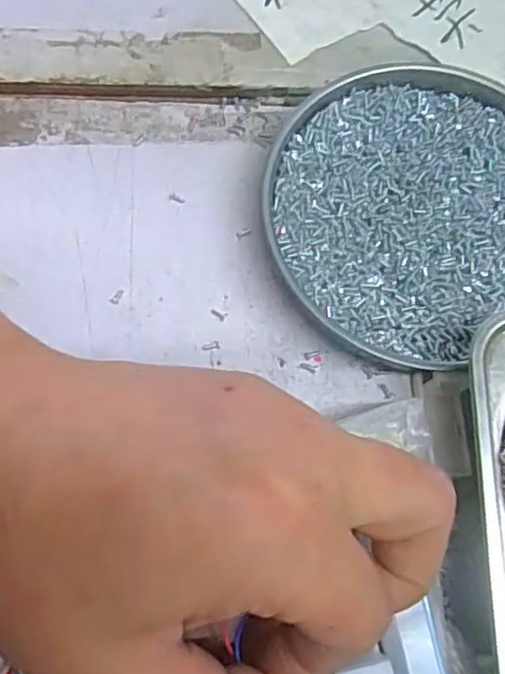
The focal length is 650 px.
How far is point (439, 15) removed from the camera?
308mm

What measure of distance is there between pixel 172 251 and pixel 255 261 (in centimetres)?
3.6

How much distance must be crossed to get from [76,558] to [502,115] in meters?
0.253

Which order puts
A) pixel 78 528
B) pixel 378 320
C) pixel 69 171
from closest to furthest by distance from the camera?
pixel 78 528
pixel 378 320
pixel 69 171

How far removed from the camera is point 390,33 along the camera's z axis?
0.303m

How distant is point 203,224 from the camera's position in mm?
282

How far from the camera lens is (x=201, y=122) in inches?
11.66

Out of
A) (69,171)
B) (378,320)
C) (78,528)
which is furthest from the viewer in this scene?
(69,171)

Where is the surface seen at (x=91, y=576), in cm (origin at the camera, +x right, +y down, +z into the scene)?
(-3.1, 4.7, 13.1)

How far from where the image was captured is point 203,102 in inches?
11.75

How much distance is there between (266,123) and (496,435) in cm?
17.3

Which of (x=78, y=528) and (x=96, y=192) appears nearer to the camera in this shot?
(x=78, y=528)

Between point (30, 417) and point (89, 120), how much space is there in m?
0.191

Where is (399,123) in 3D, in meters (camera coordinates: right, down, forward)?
(0.066, -0.096, 0.285)

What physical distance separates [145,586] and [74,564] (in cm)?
1.4

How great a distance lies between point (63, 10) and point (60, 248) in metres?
0.115

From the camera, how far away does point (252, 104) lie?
0.299 metres

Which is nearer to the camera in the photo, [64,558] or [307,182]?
[64,558]

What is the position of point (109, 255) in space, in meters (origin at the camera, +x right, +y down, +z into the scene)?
(-0.061, -0.035, 0.280)

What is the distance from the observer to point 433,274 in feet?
0.877

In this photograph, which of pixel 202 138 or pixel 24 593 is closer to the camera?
pixel 24 593

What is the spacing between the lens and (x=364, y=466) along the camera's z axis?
0.158 meters

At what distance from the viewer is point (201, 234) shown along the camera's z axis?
0.281 m
